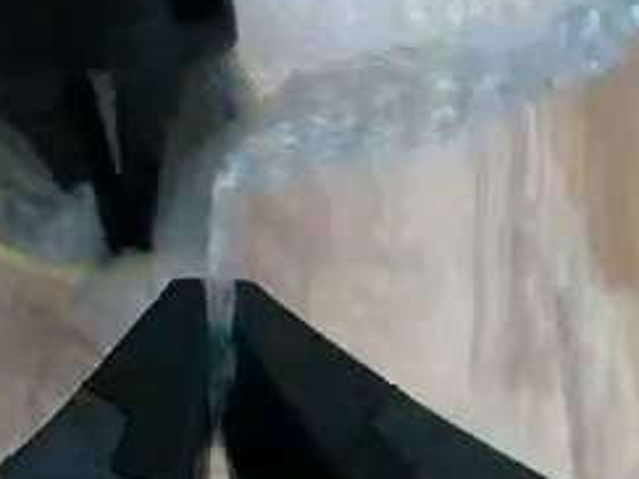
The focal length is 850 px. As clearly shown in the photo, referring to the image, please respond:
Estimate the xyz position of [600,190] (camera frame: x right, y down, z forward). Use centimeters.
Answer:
(10.3, -1.9, 34.8)

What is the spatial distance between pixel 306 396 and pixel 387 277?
251 mm

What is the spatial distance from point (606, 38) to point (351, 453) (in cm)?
34.2

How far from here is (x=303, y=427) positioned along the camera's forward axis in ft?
0.232

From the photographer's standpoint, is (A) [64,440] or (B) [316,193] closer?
(A) [64,440]

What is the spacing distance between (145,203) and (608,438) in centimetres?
17.7

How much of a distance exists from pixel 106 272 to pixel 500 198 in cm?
16.3

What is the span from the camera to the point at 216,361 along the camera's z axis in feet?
0.288

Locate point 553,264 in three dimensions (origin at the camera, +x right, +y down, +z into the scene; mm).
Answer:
(82, 8, 334)

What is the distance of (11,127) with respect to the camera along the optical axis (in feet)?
0.708

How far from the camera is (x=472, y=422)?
1.011 feet

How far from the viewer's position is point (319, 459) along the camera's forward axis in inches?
2.65

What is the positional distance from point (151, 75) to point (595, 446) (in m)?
0.199

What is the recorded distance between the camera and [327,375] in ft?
0.263

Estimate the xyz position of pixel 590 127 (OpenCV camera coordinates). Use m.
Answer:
(0.103, -0.045, 0.359)

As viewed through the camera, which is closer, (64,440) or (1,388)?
(64,440)

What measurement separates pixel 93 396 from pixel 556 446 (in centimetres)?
26.1

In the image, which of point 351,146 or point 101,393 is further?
point 351,146

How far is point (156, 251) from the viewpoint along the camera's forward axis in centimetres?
24.7

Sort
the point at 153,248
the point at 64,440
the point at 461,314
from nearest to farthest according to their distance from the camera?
the point at 64,440
the point at 153,248
the point at 461,314

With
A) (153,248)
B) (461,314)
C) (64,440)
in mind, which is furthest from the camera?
(461,314)

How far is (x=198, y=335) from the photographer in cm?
8.7

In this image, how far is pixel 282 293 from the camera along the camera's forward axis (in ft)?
1.044
